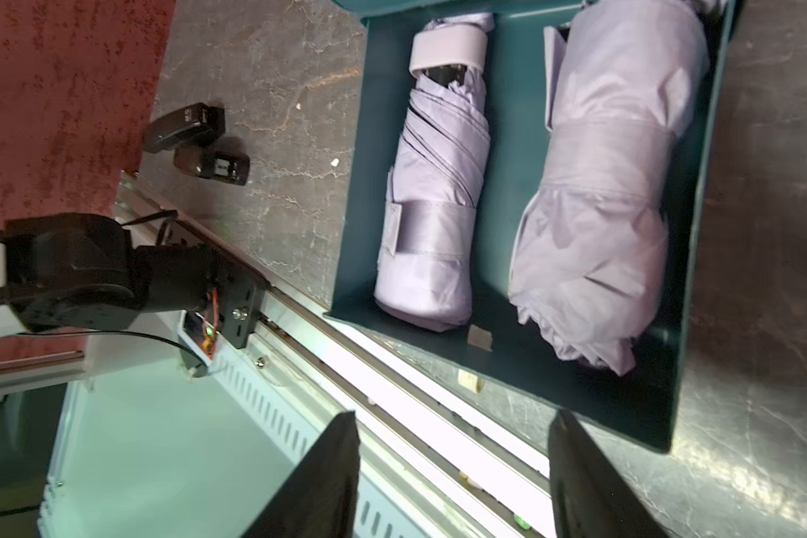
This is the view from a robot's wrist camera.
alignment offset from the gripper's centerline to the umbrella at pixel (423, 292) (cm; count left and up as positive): [+1.6, -4.0]
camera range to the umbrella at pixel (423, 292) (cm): 21.3
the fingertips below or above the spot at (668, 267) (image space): below
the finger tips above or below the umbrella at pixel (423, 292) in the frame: below
